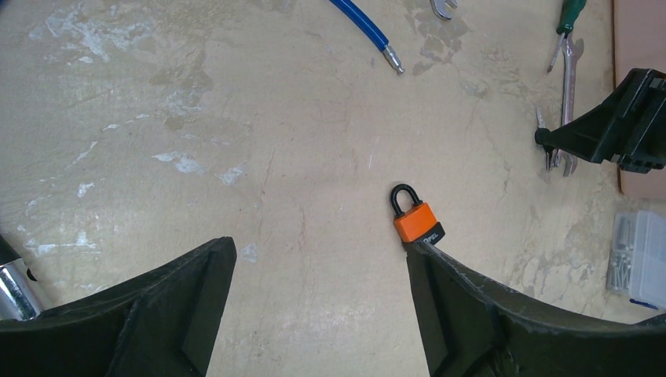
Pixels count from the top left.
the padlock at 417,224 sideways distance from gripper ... 91 mm right.
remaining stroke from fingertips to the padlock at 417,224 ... 127 mm.
